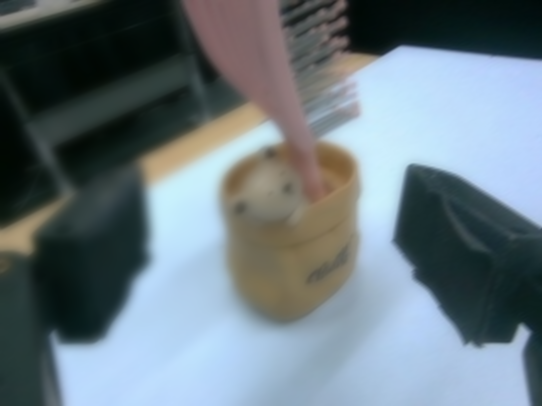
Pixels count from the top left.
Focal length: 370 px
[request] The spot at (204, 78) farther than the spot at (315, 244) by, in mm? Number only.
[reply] 2145
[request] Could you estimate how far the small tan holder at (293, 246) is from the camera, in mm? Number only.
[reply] 183
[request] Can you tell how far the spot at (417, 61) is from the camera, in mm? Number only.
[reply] 508
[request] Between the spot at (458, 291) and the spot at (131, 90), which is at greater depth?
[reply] spot at (131, 90)
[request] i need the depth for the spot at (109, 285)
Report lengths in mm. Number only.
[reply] 81
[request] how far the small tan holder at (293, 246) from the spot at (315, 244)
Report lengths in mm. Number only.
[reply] 13
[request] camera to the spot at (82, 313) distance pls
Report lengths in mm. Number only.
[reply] 75
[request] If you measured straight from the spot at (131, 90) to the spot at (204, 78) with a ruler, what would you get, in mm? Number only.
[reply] 785
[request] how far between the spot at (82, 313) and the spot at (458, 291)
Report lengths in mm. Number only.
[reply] 83
